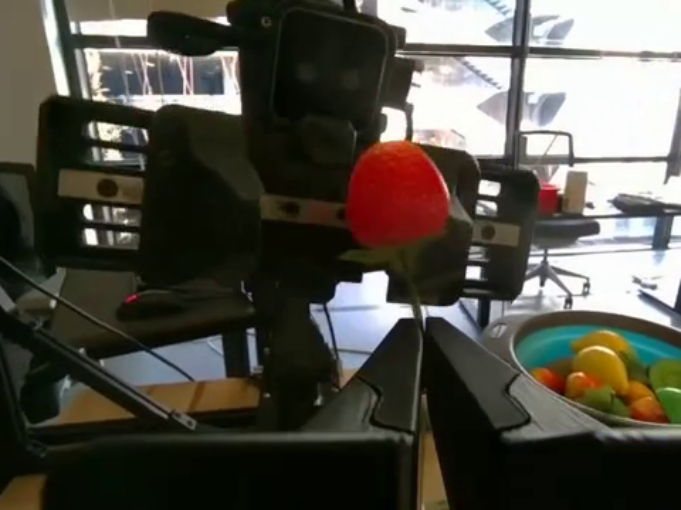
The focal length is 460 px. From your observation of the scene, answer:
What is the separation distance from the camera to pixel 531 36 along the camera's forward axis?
10.901ft

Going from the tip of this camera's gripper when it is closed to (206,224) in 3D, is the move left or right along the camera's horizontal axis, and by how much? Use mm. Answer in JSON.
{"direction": "left", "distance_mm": 64}

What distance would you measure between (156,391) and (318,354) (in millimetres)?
326

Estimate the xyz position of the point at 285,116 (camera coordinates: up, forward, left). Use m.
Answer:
(0.057, 0.192, 0.022)

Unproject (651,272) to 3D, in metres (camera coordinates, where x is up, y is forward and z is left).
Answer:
(-0.137, 3.320, -2.403)

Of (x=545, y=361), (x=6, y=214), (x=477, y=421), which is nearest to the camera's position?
(x=477, y=421)

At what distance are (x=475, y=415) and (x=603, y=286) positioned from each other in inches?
143.83

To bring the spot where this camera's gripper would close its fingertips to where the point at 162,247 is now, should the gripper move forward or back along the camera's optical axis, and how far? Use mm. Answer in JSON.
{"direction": "forward", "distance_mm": 51}

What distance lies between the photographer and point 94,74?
3.23 metres

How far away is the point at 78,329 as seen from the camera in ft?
2.73

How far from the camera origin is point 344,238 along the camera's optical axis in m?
0.18

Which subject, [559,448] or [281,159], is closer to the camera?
[559,448]

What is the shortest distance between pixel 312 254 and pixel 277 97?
6.6 centimetres

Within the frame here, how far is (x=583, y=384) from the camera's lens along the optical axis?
0.37m

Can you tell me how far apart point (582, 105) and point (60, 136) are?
13.197 ft

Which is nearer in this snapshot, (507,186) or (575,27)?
(507,186)

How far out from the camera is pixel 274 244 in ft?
0.60

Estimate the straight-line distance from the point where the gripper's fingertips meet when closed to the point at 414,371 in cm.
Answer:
3.3

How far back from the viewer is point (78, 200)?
17.0cm

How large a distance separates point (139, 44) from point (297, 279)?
3558 millimetres

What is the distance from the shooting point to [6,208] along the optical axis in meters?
1.41

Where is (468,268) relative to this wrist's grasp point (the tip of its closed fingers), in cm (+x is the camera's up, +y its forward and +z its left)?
(1.2, 9.7, -3.8)

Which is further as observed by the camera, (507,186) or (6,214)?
(6,214)

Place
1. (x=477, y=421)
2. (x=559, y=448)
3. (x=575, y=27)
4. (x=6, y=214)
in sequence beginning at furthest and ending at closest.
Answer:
(x=575, y=27)
(x=6, y=214)
(x=477, y=421)
(x=559, y=448)

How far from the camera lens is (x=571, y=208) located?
217.8cm

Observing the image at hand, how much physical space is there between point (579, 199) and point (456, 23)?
185.8 centimetres

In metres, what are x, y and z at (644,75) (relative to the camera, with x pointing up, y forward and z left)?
(1.426, 3.401, -2.409)
